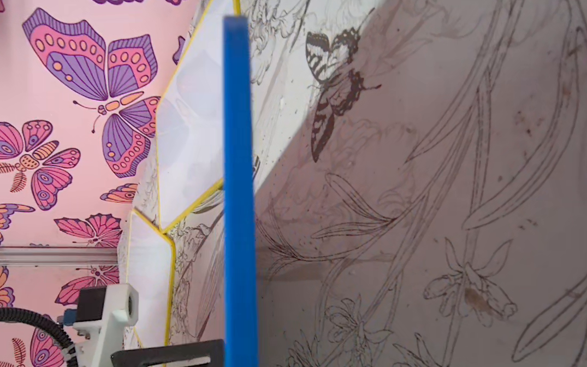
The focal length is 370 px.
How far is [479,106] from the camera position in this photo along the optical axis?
0.595ft

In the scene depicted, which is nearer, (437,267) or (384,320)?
(437,267)

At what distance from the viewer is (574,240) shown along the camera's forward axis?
147 mm

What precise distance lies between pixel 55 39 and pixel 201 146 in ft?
0.85

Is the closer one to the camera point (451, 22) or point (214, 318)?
point (451, 22)

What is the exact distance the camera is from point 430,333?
186 mm

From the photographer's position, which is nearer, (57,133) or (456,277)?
(456,277)

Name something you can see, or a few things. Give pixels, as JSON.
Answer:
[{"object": "board", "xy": [239, 241]}]

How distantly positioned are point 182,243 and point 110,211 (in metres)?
0.41

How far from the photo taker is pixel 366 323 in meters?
0.22

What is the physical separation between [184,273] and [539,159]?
16.28 inches

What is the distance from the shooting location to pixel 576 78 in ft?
0.50

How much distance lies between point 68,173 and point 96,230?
20.9 centimetres

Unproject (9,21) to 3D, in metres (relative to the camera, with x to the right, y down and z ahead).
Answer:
(-0.369, -0.196, 0.451)

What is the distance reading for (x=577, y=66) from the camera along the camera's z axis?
0.15 meters

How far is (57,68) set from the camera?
51.6cm

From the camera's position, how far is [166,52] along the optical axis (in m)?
0.55

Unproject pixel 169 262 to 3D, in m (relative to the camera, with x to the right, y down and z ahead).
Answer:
(-0.185, 0.110, 0.517)
